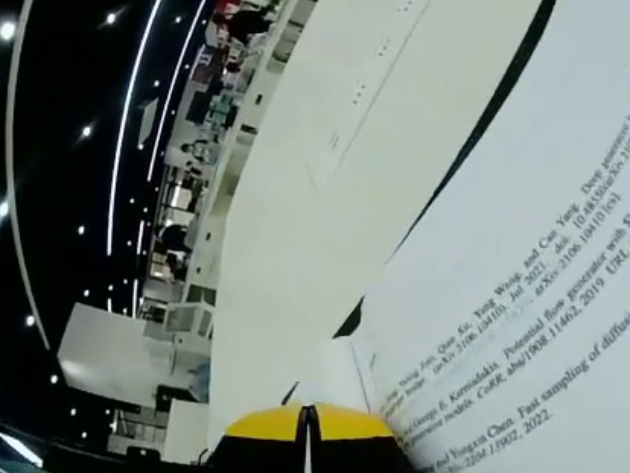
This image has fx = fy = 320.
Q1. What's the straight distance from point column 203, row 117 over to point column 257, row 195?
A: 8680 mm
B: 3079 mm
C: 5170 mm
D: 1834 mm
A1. C

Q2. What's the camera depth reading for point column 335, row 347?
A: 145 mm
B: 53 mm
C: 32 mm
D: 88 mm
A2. A

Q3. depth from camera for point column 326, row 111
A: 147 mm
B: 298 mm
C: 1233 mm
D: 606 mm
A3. B

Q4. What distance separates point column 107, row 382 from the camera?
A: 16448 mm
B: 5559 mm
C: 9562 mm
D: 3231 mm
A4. D

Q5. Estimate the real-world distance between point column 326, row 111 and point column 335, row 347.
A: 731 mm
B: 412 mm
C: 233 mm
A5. C

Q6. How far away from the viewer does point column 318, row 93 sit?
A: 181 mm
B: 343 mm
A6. B

